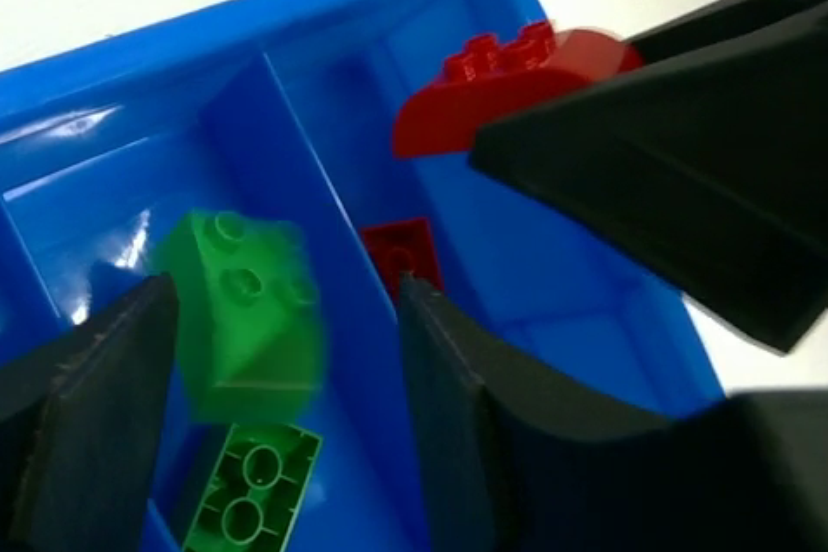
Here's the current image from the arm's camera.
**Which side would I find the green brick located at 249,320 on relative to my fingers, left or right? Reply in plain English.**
The lateral correction needed for the green brick located at 249,320 is to the left.

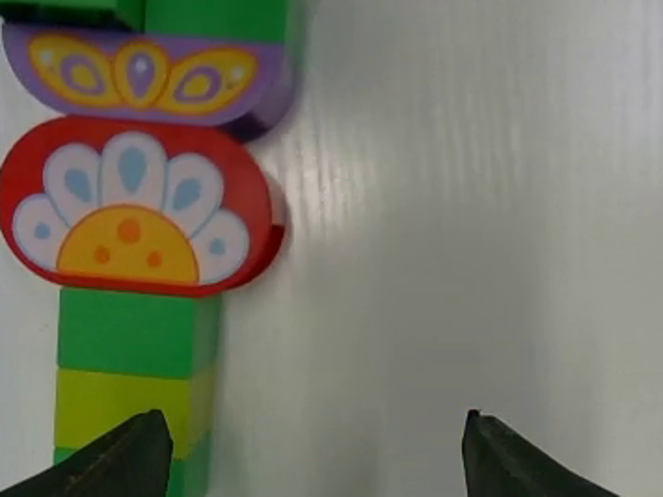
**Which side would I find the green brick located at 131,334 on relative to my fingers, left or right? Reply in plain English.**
The lateral correction needed for the green brick located at 131,334 is to the left.

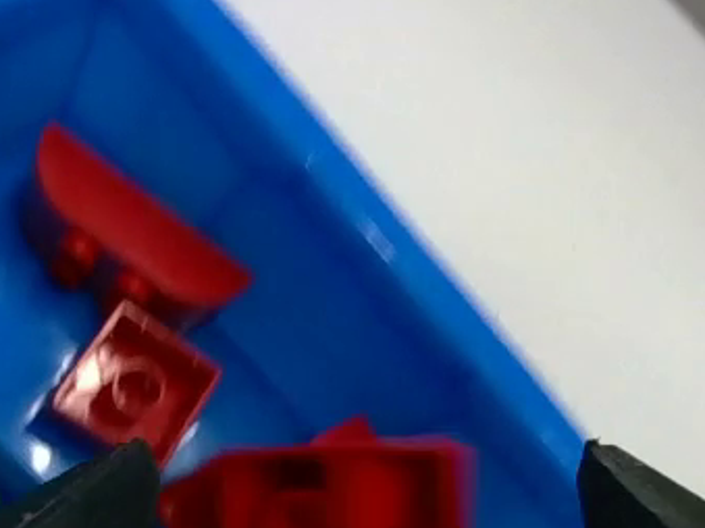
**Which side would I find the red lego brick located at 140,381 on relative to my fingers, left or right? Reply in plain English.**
The lateral correction needed for the red lego brick located at 140,381 is to the left.

